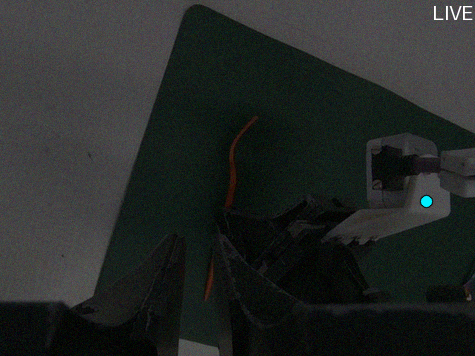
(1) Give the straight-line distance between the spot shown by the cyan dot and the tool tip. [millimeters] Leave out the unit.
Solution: 124
